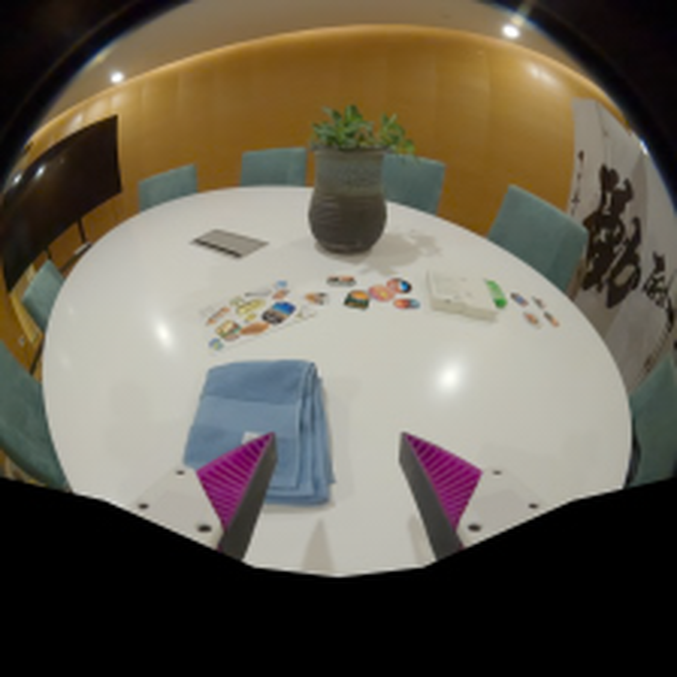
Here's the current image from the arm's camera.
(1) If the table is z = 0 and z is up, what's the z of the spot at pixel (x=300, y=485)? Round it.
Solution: 1in
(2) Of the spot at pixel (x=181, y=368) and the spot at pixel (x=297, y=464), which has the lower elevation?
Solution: the spot at pixel (x=181, y=368)
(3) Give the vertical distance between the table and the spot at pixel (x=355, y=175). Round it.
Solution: 9in
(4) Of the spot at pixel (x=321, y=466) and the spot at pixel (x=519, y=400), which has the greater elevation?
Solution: the spot at pixel (x=321, y=466)
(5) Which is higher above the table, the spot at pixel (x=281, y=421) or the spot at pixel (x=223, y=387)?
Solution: the spot at pixel (x=223, y=387)
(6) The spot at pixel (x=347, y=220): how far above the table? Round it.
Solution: 4in
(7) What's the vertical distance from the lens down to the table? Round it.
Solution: 13in
